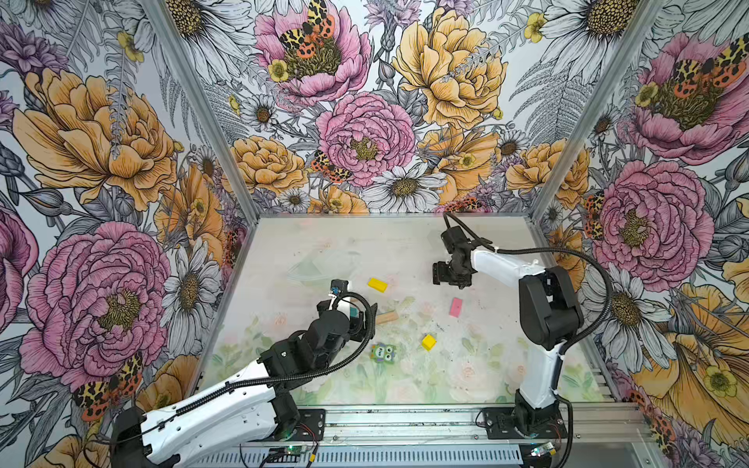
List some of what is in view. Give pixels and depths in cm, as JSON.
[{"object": "yellow rectangular block", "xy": [379, 285], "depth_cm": 102.1}, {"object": "green owl toy", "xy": [380, 352], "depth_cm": 86.0}, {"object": "pink rectangular block", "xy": [455, 309], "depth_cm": 96.4}, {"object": "aluminium rail", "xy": [344, 424], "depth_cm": 76.9}, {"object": "yellow cube block", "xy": [429, 342], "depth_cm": 87.6}]
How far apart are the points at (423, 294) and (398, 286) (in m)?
0.089
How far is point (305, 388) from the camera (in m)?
0.814
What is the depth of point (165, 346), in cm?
77.2
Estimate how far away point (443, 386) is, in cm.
82.2
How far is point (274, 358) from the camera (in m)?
0.541
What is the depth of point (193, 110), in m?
0.886
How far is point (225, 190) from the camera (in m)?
1.058
